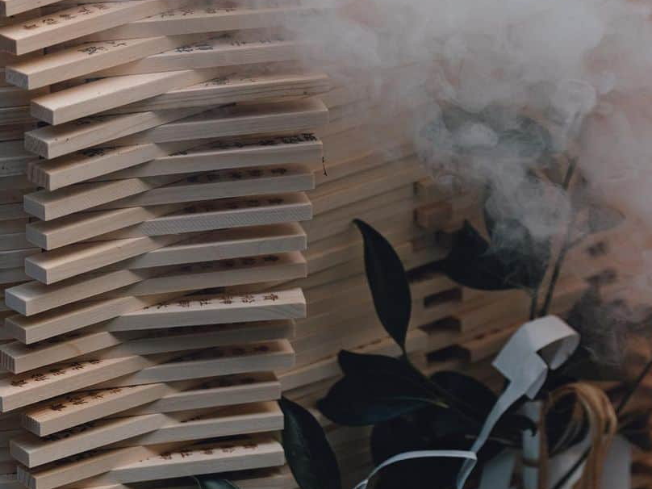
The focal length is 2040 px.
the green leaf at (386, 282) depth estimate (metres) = 1.25
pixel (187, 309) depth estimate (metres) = 1.16
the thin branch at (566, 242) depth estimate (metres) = 1.28
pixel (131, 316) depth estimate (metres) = 1.15
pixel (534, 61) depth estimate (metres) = 1.23
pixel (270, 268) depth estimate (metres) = 1.17
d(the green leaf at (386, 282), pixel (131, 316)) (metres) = 0.17
